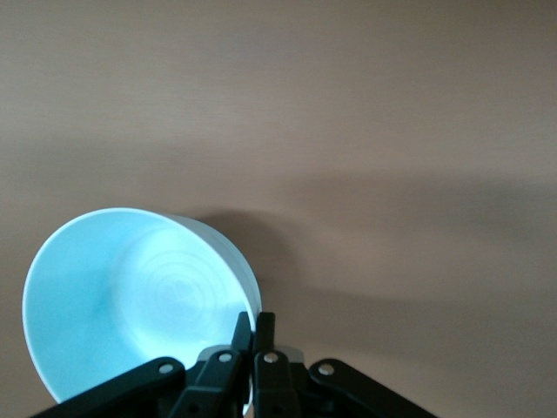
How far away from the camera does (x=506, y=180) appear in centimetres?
17.1

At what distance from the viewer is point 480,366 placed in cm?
18.6

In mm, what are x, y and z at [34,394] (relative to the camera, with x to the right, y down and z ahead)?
(-178, 132, 241)

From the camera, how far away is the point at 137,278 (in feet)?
0.630

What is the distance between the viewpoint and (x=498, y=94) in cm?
16.5

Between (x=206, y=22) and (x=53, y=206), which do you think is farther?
(x=53, y=206)

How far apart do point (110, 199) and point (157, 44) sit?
96 mm

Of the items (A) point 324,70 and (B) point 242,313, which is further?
(A) point 324,70

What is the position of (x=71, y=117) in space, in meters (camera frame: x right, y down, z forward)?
(-0.127, -0.057, 0.203)

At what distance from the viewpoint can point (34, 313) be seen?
0.158m

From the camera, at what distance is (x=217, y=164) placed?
0.193m

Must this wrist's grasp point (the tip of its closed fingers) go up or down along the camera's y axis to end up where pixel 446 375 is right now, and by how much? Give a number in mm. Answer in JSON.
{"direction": "down", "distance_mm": 34}

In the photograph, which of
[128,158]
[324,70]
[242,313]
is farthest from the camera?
[128,158]

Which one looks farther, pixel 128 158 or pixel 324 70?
pixel 128 158

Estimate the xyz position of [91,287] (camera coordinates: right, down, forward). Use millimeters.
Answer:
(-103, 42, 182)

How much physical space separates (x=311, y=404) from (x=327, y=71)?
152 mm

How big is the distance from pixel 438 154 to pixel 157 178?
0.157m

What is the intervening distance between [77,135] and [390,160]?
186 mm

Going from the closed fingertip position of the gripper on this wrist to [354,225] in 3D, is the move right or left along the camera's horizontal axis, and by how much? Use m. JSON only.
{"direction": "right", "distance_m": 0.051}

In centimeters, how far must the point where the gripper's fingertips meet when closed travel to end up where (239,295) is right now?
2.6

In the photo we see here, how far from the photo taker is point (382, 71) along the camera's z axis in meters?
0.172

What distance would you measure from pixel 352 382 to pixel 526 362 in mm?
141

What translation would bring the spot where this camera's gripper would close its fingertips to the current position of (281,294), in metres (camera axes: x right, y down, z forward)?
(0.011, -0.010, 0.033)

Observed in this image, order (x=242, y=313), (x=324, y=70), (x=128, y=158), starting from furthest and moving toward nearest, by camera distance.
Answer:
(x=128, y=158) → (x=324, y=70) → (x=242, y=313)

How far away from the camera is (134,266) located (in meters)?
0.191

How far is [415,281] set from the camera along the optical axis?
0.603 feet

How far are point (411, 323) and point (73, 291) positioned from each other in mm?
182
